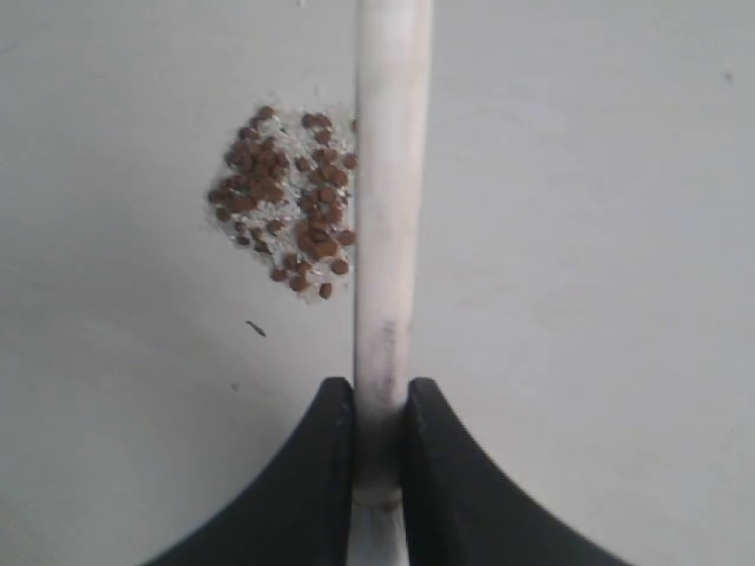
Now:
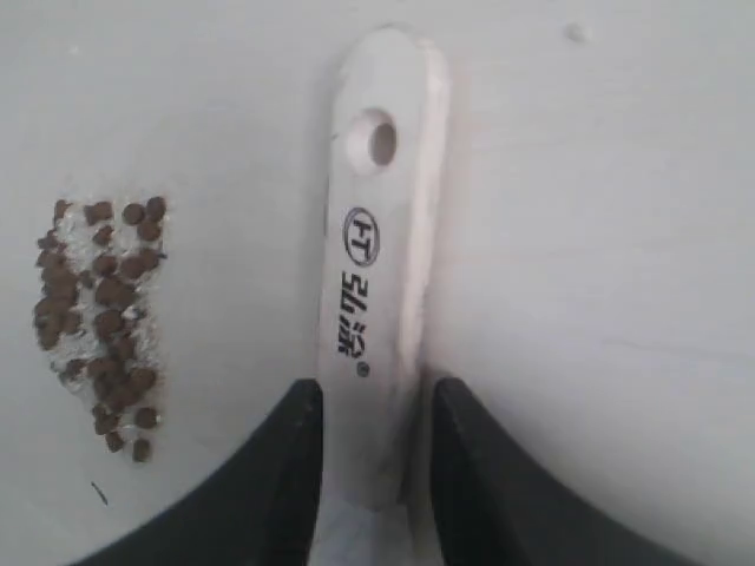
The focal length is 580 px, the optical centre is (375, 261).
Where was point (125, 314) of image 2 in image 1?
[338, 192]
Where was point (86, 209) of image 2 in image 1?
[302, 116]
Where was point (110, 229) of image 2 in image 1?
[329, 132]
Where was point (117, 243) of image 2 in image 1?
[339, 143]
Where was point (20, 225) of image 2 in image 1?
[211, 118]
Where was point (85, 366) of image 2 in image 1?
[288, 225]
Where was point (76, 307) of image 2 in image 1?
[280, 184]
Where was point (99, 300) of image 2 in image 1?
[312, 179]
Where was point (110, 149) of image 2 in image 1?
[345, 77]
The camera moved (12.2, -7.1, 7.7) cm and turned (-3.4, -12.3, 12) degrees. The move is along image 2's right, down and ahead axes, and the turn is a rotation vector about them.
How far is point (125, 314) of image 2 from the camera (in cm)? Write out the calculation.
Match in image 1: (338, 192)
Lens distortion: small
With the camera's turn undone = (338, 192) rotated by (3.4, 12.3, -12) degrees = (445, 153)
Disparity in x = 445 − 125 = 320 px
Pixels from centre = 445 − 375 = 70 px
Depth = (focal length × move right − pixels from centre × move ahead) / disparity = (580 × 12.2 − 70 × 7.7) / 320 = (7076 − 539) / 320 = 6537 / 320 = 20.4 cm
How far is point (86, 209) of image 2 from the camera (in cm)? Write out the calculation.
Match in image 1: (302, 116)
Lens distortion: small
With the camera's turn undone = (302, 116) rotated by (3.4, 12.3, -12) degrees = (394, 86)
Disparity in x = 394 − 86 = 308 px
Pixels from centre = 394 − 375 = 19 px
Depth = (focal length × move right − pixels from centre × move ahead) / disparity = (580 × 12.2 − 19 × 7.7) / 308 = (7076 − 146.3) / 308 = 6929.7 / 308 = 22.5 cm
